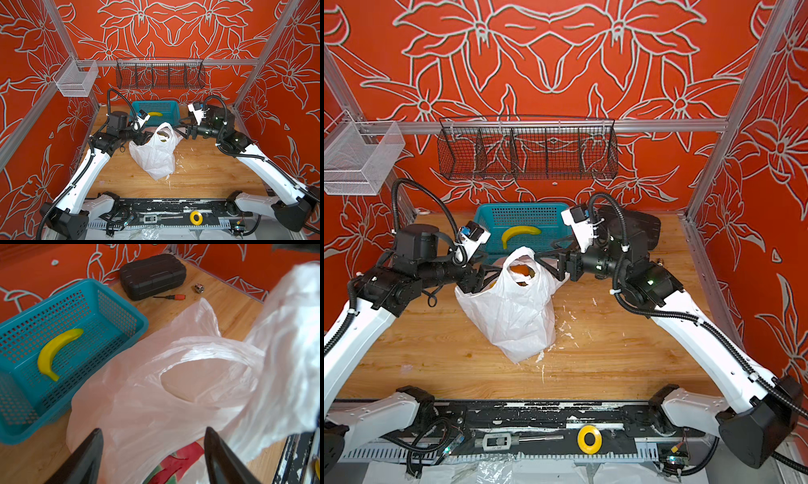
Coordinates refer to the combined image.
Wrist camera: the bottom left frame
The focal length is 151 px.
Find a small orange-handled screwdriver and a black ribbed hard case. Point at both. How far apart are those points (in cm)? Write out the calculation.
Small orange-handled screwdriver: at (169, 296), depth ≈ 58.2 cm
Black ribbed hard case: at (153, 275), depth ≈ 54.3 cm
Difference in the image plane ≈ 8.6 cm
Depth difference = 58.2 - 54.3 = 3.9 cm
Total distance = sqrt(difference in the image plane^2 + depth difference^2) = sqrt(8.6^2 + 3.9^2) = 9.4 cm
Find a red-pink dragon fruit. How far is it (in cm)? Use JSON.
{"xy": [176, 462], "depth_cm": 26.1}
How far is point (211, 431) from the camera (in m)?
0.087
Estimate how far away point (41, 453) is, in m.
0.324
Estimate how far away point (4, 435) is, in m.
0.248
